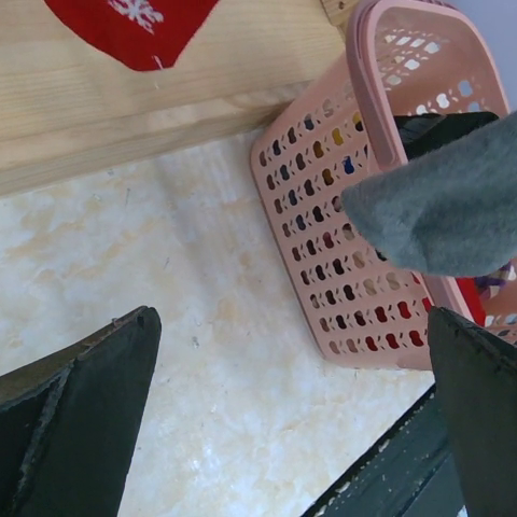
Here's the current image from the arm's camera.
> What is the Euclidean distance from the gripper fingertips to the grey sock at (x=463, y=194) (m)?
The fingertips are 0.077 m from the grey sock at (x=463, y=194).
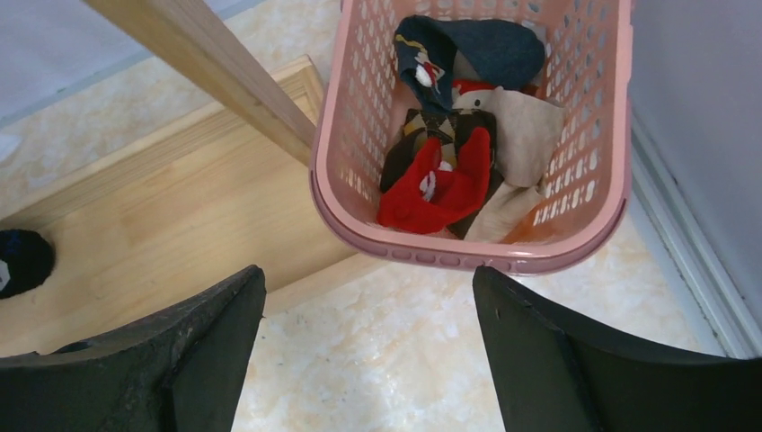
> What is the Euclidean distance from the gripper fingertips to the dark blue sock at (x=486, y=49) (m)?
The fingertips are 0.299 m from the dark blue sock at (x=486, y=49).
